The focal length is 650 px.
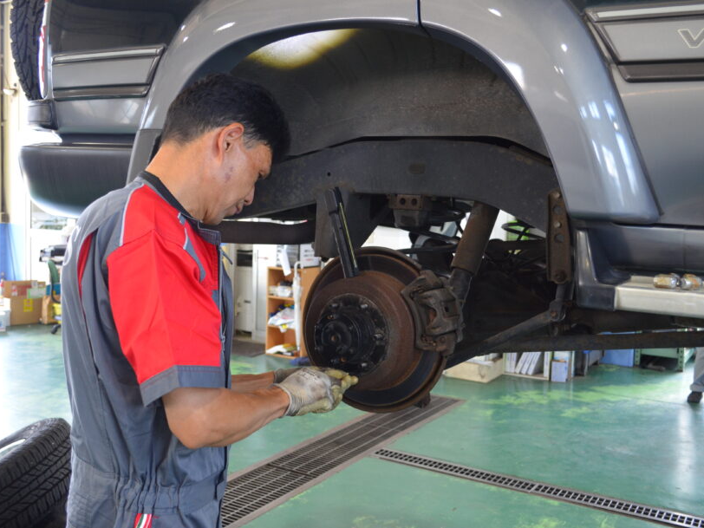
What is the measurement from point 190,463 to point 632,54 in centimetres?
109

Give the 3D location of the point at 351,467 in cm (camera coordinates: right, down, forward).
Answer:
(0, 107, 342)

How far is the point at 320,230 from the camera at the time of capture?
1.74m

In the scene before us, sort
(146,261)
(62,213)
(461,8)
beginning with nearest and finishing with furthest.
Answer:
1. (146,261)
2. (461,8)
3. (62,213)

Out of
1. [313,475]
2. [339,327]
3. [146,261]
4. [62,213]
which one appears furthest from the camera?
[313,475]

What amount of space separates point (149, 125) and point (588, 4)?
1046 mm

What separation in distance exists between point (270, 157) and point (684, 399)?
15.2 feet

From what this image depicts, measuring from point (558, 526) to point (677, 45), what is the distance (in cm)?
229

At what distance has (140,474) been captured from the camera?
119 centimetres

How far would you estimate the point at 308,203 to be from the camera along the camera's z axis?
180cm

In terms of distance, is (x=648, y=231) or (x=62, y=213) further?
(x=62, y=213)

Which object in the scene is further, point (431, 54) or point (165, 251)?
point (431, 54)

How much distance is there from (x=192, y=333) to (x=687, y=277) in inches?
34.2

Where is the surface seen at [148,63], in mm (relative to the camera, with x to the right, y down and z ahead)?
(-518, -511, 1666)

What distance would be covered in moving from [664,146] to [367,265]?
81cm

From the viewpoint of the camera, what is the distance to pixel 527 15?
1.20m

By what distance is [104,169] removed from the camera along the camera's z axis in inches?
70.2

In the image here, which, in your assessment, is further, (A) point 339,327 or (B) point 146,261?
(A) point 339,327

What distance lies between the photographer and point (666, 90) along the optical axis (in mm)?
1138

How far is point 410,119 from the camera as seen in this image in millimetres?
1643

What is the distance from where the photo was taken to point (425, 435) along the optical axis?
3.95m

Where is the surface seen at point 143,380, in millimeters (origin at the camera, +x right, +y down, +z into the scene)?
(-334, 186, 1047)

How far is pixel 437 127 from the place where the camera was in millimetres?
1613
